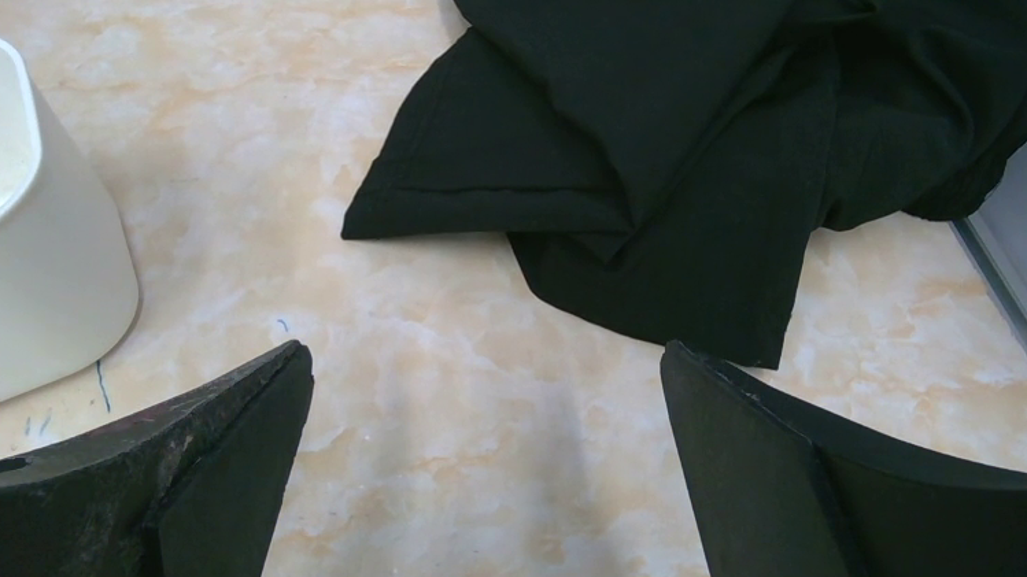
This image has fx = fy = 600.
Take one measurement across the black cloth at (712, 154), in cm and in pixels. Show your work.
Actual size: about 28.1 cm
Opposite edges: (380, 154), (1012, 154)
Apparent size = 1012 - 380 = 632 px
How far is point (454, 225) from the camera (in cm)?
23.8
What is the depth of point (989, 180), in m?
0.270
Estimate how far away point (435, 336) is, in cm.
23.5
